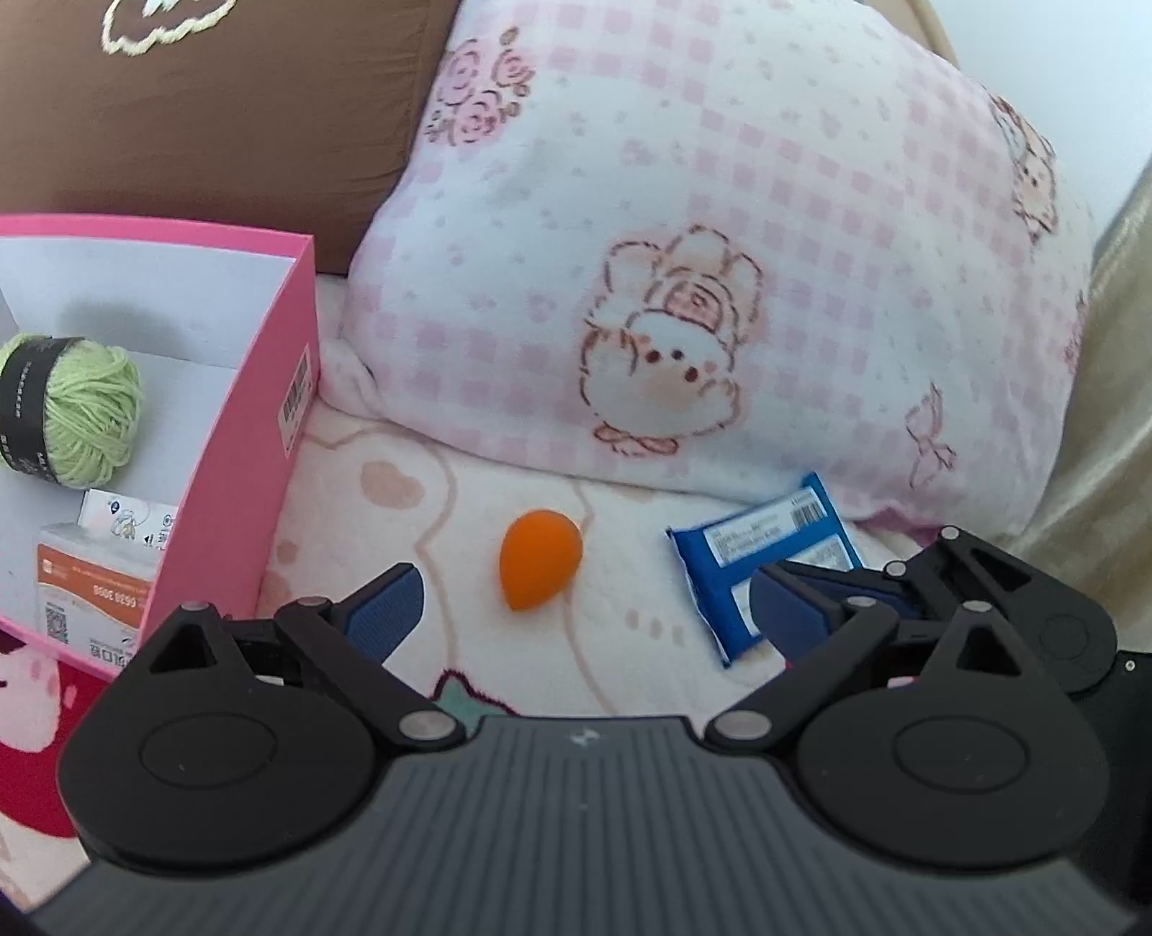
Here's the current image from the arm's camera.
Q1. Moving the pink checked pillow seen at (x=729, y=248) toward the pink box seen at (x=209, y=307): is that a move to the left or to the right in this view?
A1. left

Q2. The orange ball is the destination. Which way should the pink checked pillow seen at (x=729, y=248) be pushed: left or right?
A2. left

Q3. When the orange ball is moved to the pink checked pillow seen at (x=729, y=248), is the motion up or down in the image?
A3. up

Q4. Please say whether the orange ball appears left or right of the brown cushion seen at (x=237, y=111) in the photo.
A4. right

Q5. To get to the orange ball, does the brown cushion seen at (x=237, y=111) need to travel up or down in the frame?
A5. down

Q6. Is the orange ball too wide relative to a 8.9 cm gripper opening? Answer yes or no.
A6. No.

